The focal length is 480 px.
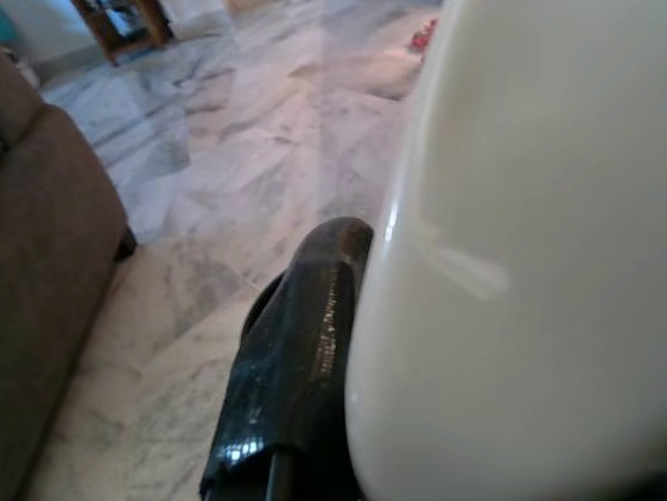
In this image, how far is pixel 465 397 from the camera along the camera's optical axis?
6.6 cm

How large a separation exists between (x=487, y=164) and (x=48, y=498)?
116.2 centimetres

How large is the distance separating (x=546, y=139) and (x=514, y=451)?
0.04m

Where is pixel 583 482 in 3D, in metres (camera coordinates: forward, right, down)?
(0.066, 0.034, 0.032)

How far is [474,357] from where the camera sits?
0.217ft

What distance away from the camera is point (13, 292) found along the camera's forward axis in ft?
3.02

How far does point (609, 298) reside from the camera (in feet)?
0.20

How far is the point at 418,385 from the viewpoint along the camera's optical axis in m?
0.07

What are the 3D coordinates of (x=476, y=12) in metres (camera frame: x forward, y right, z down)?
(0.065, 0.020, -0.032)

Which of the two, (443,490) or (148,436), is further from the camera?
(148,436)

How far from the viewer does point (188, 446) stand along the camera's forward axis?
934 millimetres

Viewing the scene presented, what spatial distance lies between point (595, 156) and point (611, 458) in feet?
0.13

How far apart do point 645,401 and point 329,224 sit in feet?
0.21

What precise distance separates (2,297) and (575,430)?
1050mm

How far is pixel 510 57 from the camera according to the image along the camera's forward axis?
0.06 m

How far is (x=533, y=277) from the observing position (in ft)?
0.21

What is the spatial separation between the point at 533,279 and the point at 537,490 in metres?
0.03

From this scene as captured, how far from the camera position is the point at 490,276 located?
0.215 ft

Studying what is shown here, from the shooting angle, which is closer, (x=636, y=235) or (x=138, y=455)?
(x=636, y=235)

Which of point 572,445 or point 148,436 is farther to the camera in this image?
point 148,436

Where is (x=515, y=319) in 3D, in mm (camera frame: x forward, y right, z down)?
(65, 24, 9)
